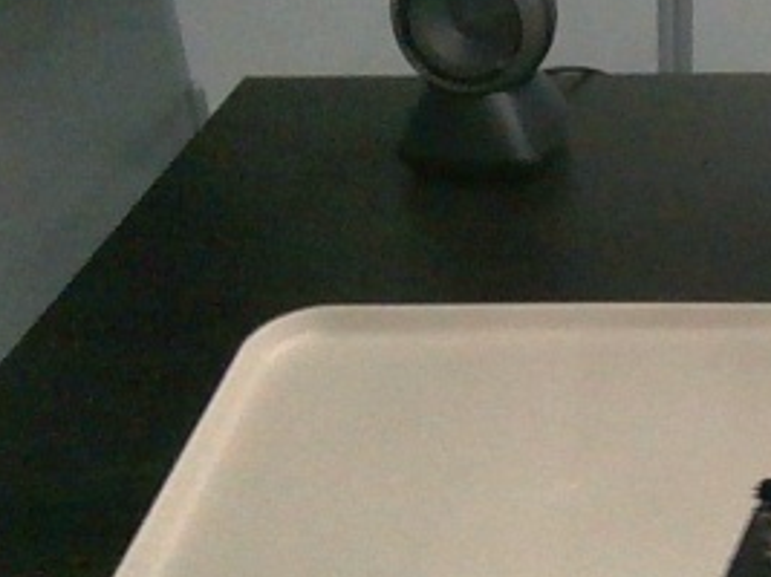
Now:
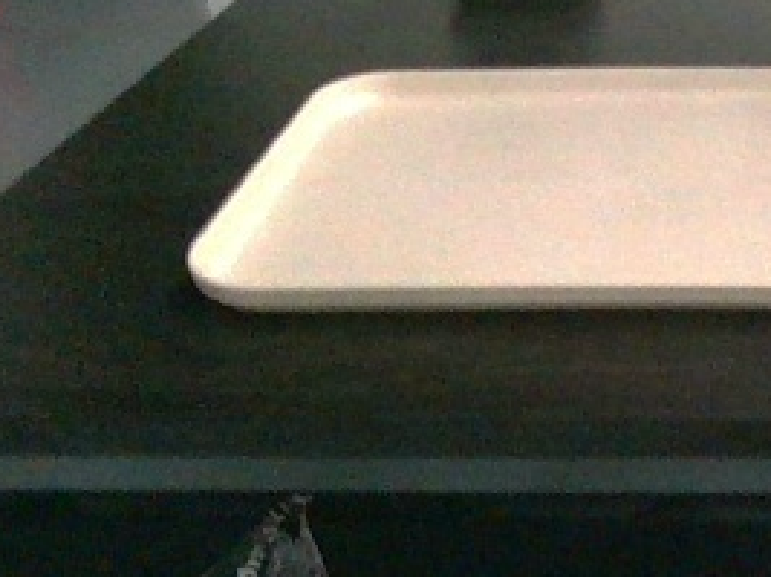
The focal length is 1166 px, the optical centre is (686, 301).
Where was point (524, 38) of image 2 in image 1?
[483, 229]
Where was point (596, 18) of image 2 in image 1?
[562, 187]
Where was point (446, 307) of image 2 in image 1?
out of view
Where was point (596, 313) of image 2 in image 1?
out of view
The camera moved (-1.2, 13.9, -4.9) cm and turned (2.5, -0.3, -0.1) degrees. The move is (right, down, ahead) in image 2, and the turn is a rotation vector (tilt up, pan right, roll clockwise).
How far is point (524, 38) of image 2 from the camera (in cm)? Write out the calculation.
In image 1: (483, 229)
Lens distortion: small
Corrected for the turn = (483, 229) rotated by (-2.5, 0.3, 0.1) degrees = (490, 280)
Disparity in y = 280 - 38 = 242 px
Pixels from centre = 280 - 301 = -21 px
Depth = (focal length * move down - pixels from centre * move ahead) / disparity = (1166 * 13.9 - (-21) * (-4.9)) / 242 = (16207.4 - 102.9) / 242 = 16104.5 / 242 = 66.5 cm
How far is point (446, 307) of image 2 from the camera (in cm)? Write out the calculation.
In image 1: out of view, so can't triangulate
Estimated depth ≈ 40.5 cm
